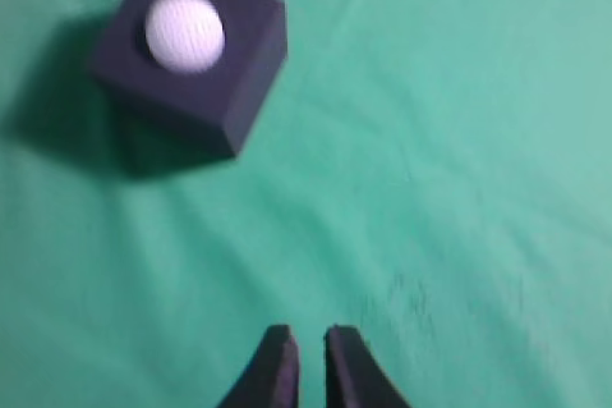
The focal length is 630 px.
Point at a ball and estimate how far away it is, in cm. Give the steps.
Pixel: (183, 27)
Opposite edges: (146, 31), (222, 31)
Size in the image = 222 - 146 = 76 px
True size ≈ 3.9 cm
Distance = focal length · true size / size in the image = 630 · 3.9 / 76 = 32.3 cm
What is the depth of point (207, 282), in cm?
39.3
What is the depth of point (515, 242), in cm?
40.1
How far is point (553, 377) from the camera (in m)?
0.384
